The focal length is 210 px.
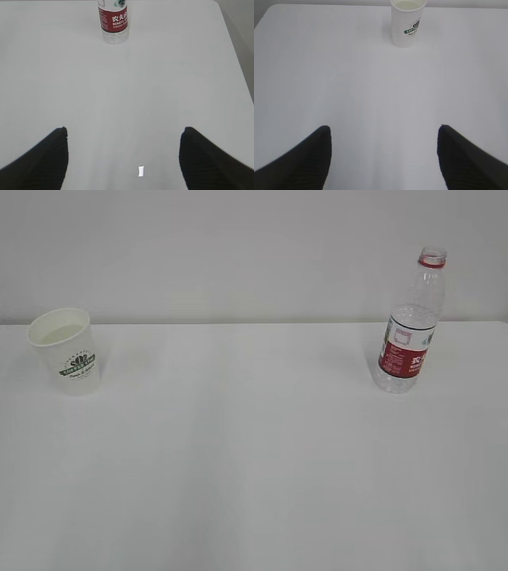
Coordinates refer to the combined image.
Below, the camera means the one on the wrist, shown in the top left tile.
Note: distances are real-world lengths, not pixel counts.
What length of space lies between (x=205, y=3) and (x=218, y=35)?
14.1cm

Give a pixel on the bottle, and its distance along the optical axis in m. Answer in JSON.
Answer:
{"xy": [113, 18], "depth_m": 0.445}

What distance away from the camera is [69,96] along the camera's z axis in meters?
0.410

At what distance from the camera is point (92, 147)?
34.4 centimetres

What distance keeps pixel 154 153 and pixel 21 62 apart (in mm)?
351

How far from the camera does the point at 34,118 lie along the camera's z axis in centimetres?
38.1

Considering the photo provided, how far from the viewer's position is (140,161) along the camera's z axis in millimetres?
328

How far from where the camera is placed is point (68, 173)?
0.321 metres

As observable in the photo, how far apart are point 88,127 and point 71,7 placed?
1.307 feet

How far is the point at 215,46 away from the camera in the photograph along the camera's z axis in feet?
1.587

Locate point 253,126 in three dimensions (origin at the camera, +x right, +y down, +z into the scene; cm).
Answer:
(20.8, 5.2, 35.9)

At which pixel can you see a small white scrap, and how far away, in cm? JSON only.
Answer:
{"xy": [140, 171], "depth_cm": 31.9}

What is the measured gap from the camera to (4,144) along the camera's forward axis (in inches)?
13.90

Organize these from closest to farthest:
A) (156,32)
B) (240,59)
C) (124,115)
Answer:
(124,115)
(156,32)
(240,59)

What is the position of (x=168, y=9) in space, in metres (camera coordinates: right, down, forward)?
(0.112, -0.233, 0.582)

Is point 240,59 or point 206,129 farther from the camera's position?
point 240,59

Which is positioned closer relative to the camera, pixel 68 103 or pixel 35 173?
pixel 35 173

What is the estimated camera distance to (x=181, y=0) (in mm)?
609

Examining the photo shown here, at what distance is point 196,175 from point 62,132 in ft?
0.220
